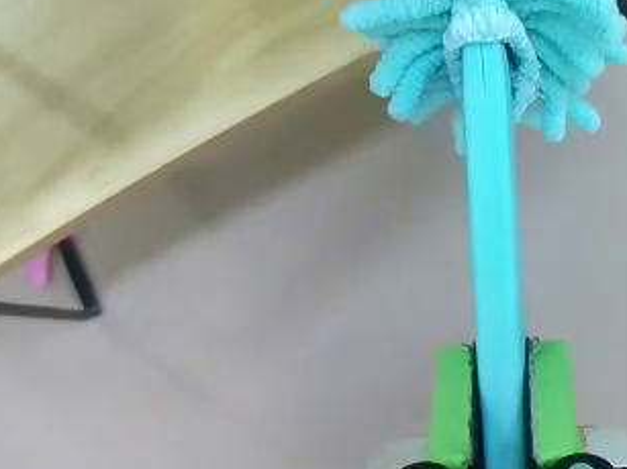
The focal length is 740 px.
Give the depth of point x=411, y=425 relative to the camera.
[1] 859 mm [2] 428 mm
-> [2] 428 mm
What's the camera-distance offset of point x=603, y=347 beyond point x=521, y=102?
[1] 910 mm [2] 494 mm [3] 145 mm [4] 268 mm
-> [4] 268 mm
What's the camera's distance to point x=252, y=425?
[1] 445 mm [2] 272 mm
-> [1] 445 mm
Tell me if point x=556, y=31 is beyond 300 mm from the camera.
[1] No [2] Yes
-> [1] No
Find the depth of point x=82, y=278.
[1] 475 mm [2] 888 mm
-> [1] 475 mm
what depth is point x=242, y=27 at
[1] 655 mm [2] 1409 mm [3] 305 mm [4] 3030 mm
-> [3] 305 mm
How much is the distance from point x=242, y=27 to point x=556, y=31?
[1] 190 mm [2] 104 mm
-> [1] 190 mm
